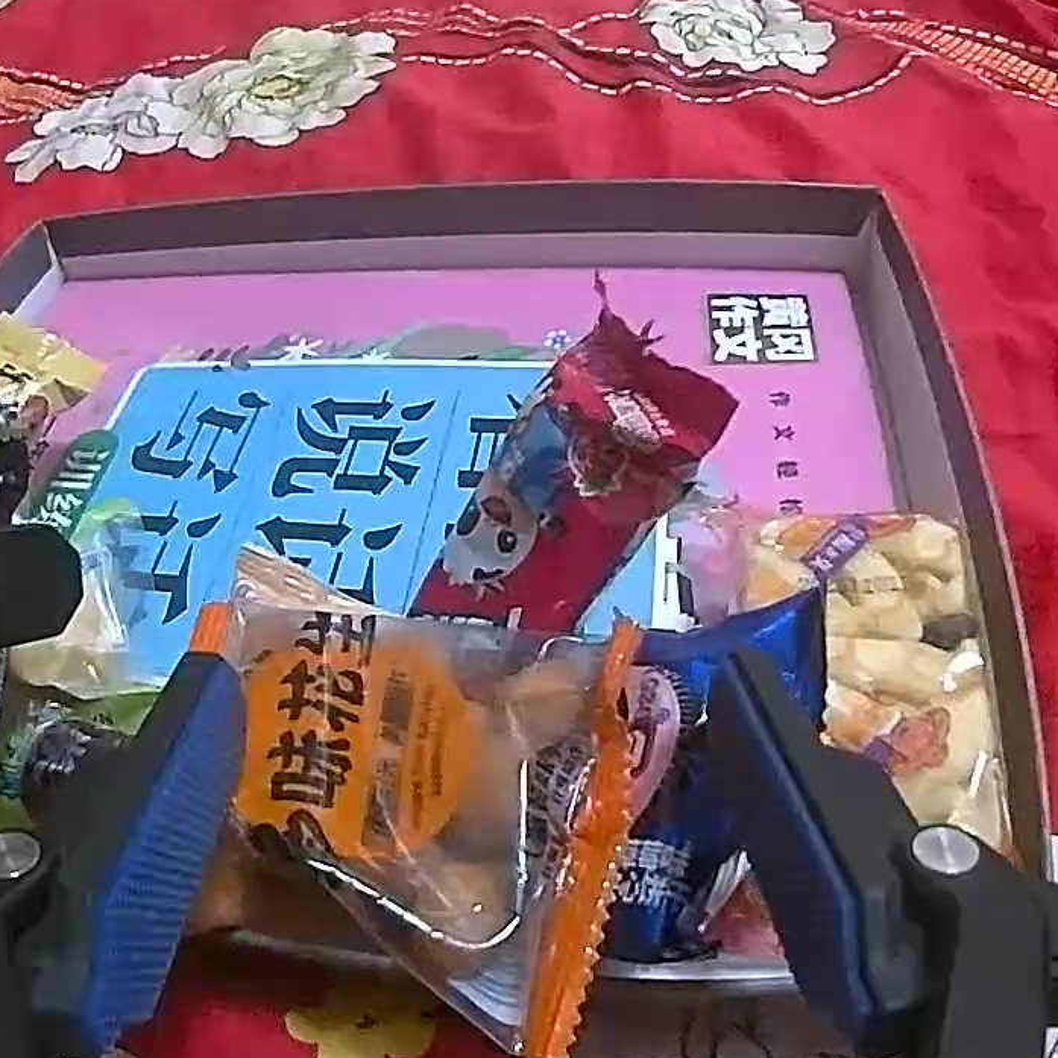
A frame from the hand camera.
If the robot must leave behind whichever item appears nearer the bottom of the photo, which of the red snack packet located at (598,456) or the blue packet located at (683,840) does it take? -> The red snack packet.
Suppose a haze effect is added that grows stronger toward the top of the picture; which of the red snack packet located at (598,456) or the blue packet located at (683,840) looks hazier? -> The red snack packet.
